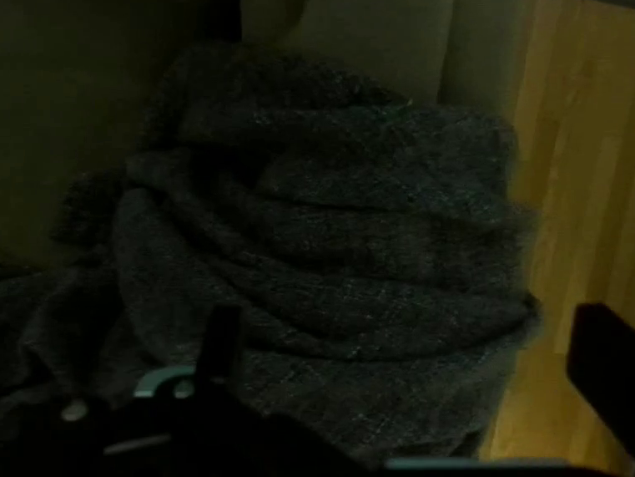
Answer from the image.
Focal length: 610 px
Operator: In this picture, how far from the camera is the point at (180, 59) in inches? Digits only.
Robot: 20.4
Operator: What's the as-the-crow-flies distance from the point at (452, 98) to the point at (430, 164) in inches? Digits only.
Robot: 2.8
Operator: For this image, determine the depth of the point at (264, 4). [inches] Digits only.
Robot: 20.5
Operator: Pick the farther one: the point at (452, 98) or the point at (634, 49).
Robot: point at (634, 49)
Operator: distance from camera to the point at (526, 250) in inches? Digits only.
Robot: 18.3
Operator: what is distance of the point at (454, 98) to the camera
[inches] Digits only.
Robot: 17.3
